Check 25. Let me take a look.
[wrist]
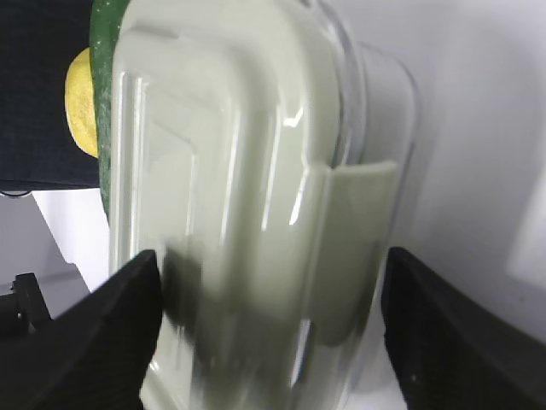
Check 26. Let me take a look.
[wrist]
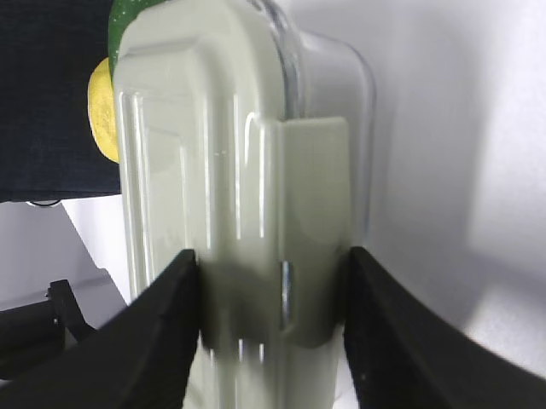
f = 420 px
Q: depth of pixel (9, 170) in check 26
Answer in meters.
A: 0.290 m.
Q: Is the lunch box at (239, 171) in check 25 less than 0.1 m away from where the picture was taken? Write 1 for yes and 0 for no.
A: 1
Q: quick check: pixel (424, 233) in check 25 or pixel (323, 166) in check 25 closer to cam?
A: Pixel (323, 166) in check 25.
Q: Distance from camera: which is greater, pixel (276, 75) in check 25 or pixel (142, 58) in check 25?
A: Pixel (142, 58) in check 25.
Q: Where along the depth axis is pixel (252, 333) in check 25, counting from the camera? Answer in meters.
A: 0.096 m.
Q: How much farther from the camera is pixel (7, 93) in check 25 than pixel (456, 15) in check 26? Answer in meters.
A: 0.148 m.
